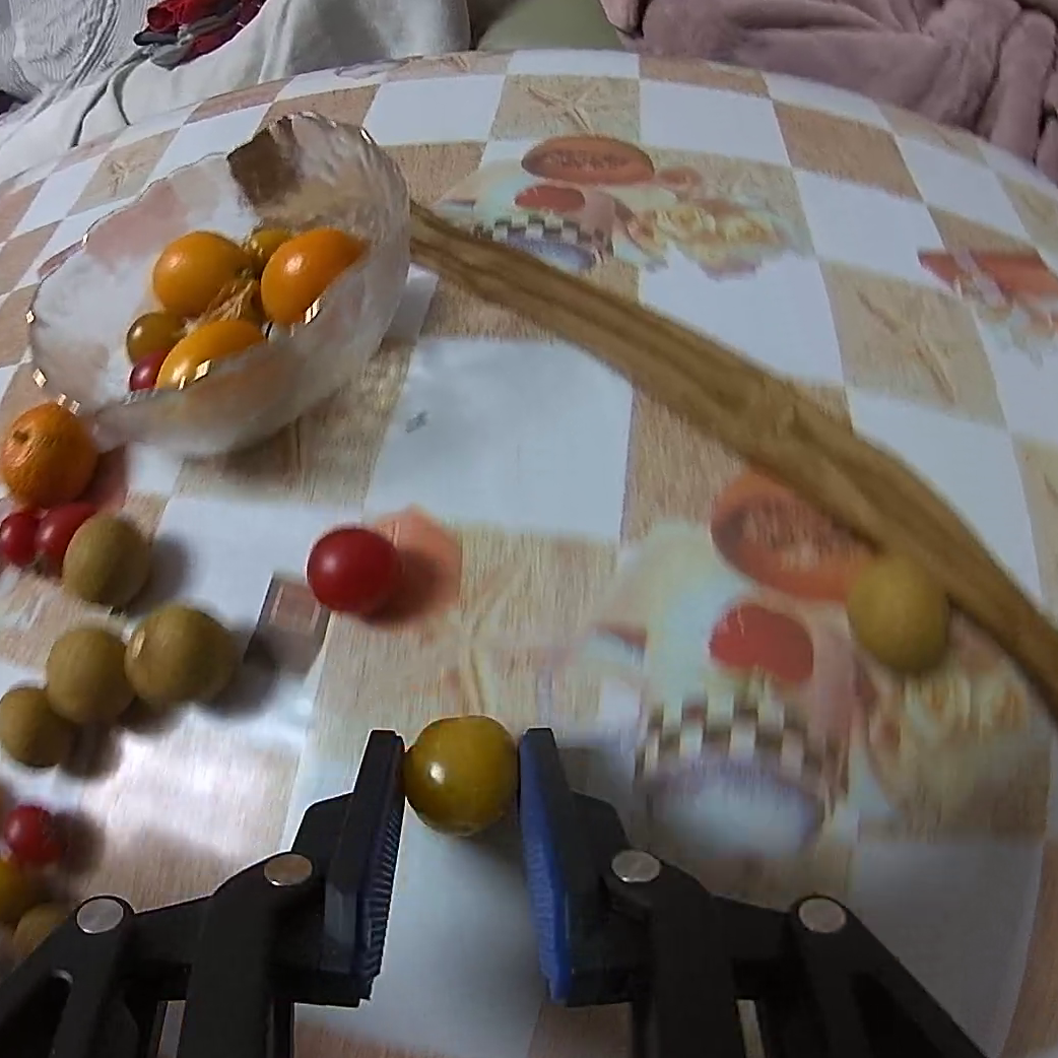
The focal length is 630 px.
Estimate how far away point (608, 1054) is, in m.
0.106
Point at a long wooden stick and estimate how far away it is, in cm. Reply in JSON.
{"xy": [751, 411], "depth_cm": 14.4}
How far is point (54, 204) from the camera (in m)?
0.288
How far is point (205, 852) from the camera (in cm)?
13.6
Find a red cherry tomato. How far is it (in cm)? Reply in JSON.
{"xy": [356, 567], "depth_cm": 13.8}
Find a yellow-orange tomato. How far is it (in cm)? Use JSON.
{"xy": [311, 260], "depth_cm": 15.6}
